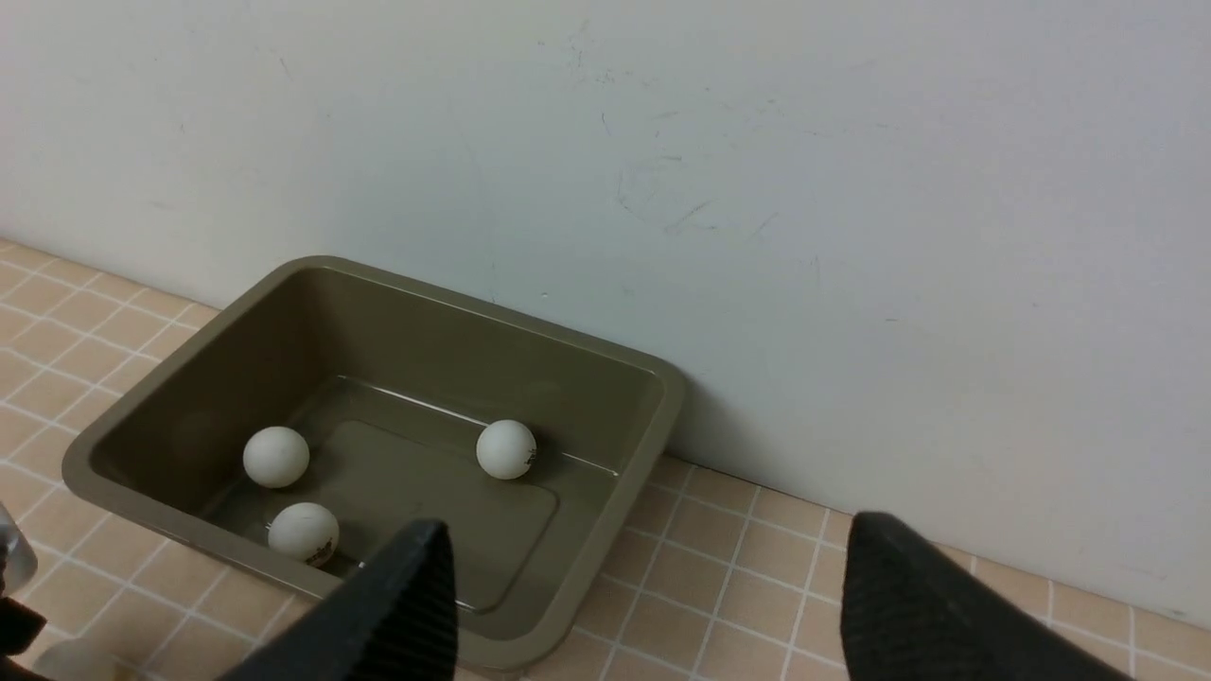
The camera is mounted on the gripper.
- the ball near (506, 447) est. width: 1.6 in
